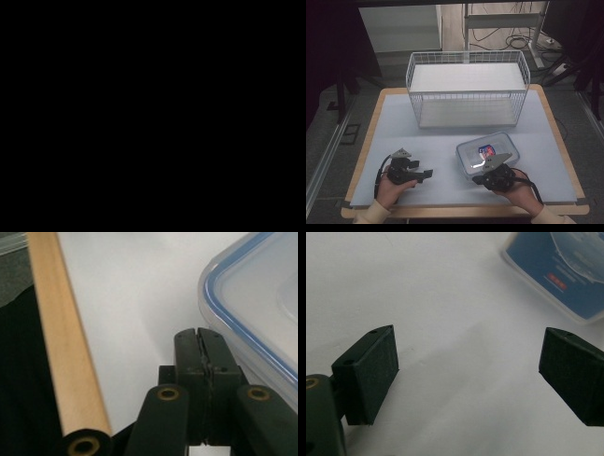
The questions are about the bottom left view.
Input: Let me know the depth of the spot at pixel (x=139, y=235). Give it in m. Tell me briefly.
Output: From the lens, the spot at pixel (x=139, y=235) is about 0.21 meters away.
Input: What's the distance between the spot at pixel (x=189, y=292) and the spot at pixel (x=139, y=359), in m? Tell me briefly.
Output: Between the spot at pixel (x=189, y=292) and the spot at pixel (x=139, y=359), the distance is 0.06 meters.
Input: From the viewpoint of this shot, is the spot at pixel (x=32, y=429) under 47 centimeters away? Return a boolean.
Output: True
